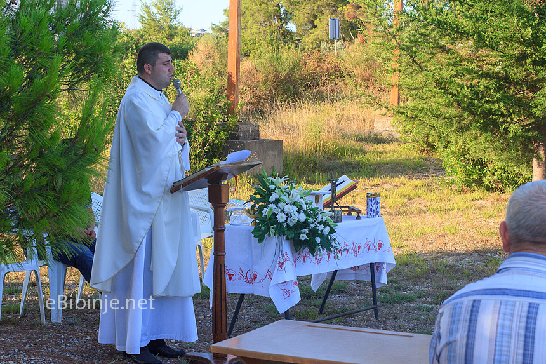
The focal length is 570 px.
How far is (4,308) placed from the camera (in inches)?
209

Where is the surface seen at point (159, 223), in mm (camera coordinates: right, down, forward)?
(-774, 280, 3875)

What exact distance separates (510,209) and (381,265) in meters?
3.51

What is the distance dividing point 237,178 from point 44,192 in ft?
29.2

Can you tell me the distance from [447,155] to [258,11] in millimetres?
24067

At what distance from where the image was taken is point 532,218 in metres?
1.79

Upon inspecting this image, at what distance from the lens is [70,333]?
459cm

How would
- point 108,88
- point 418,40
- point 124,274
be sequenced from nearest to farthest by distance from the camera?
point 108,88 → point 124,274 → point 418,40

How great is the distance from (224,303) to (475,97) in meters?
6.59

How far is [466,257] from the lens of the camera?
7.38 metres

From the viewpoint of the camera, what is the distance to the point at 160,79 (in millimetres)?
4051

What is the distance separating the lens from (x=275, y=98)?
61.4ft

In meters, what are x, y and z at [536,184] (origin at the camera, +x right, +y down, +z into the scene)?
(0.86, 0.01, 1.86)

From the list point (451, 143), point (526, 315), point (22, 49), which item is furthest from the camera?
point (451, 143)

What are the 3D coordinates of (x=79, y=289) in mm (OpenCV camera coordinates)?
(-1834, 1020, 5395)

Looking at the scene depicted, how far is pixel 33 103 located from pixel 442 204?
28.4 feet

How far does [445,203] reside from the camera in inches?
406

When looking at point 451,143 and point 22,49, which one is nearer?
point 22,49

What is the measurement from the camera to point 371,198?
5219 mm

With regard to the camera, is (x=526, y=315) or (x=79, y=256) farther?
(x=79, y=256)

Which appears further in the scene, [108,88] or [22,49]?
[108,88]

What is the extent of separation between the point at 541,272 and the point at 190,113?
10828 millimetres

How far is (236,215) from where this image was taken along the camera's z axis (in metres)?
4.64
